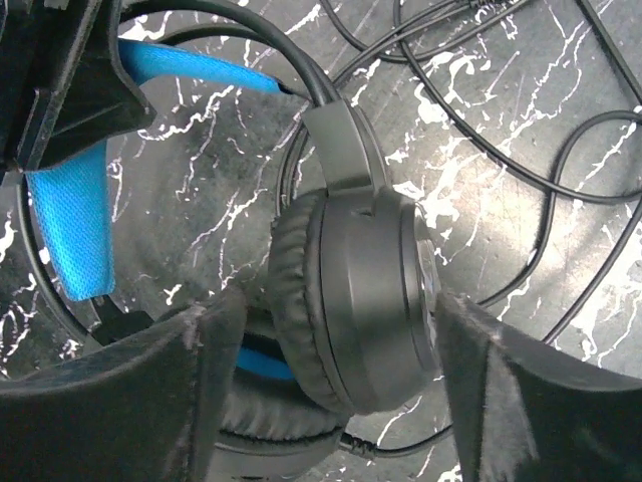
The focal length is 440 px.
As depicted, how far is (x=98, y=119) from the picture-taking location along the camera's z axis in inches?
8.63

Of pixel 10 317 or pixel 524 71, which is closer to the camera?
pixel 524 71

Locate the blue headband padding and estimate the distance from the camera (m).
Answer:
(74, 221), 0.216 m

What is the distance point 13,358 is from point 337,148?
29.9 cm

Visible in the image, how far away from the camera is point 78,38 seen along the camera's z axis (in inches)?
6.21

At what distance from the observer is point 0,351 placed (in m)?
0.329

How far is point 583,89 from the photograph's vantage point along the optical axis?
21.3 centimetres

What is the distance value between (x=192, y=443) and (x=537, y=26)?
0.800 feet

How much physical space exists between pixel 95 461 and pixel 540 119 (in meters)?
0.234

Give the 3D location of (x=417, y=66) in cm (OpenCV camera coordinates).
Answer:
(5.3, -9.5, 23.3)

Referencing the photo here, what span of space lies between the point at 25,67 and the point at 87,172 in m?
0.076

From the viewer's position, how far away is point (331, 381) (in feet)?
0.519

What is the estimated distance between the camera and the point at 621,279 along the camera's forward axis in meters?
0.210

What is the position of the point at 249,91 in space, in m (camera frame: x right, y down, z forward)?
(-0.042, -0.090, 0.267)

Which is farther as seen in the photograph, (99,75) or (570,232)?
(570,232)

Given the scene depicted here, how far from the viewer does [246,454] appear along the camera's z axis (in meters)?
0.180

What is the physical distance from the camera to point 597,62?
0.211 metres

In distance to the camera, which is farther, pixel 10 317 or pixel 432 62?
pixel 10 317
